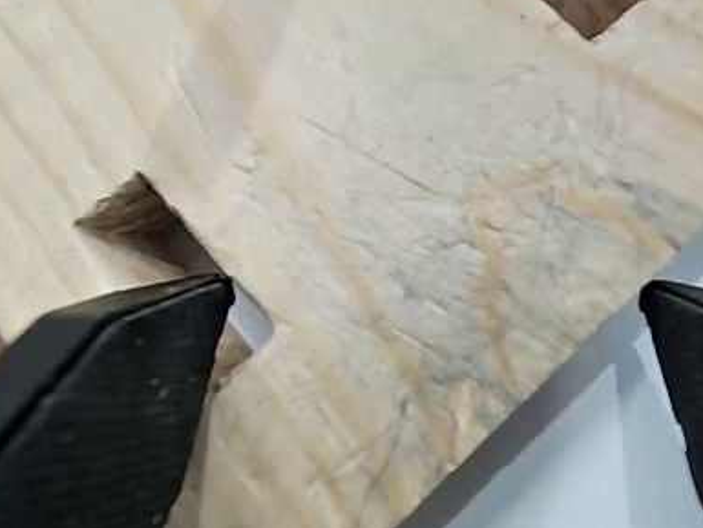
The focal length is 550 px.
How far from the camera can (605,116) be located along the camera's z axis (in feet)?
0.291

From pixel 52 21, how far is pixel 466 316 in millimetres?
100

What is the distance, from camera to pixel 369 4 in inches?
4.11

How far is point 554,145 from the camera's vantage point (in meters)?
0.088

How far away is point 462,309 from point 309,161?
37 mm

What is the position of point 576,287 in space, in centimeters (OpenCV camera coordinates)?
(3.6, 0.4, 8.4)

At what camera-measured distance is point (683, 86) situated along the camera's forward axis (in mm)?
89

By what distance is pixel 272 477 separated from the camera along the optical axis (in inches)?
3.66

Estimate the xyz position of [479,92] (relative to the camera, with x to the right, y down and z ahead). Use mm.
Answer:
(22, -29, 91)

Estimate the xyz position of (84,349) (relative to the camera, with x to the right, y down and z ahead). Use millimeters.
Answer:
(-30, 10, 69)

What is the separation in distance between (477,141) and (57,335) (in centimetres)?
6.5

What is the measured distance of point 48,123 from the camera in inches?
4.33

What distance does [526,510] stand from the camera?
0.093m

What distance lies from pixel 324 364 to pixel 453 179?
38 mm

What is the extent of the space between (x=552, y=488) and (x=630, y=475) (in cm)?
1.4

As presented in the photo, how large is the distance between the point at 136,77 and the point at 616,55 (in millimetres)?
86

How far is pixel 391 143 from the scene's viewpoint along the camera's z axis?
0.093 meters

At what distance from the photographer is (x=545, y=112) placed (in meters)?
0.089
